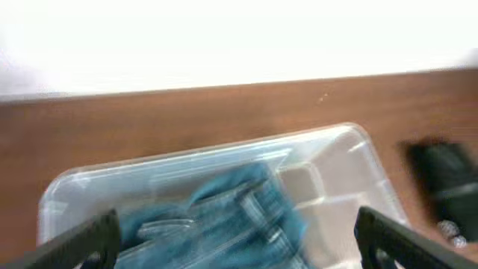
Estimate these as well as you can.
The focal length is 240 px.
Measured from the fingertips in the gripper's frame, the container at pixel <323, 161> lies 15 cm to the right, 16 cm down and 30 cm forward.
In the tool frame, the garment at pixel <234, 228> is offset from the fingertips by 0 cm to the left, 15 cm down and 13 cm forward.
